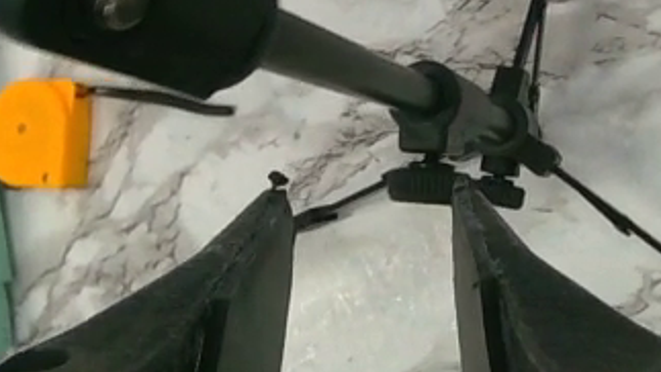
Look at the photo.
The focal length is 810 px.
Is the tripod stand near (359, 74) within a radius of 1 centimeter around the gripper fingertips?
no

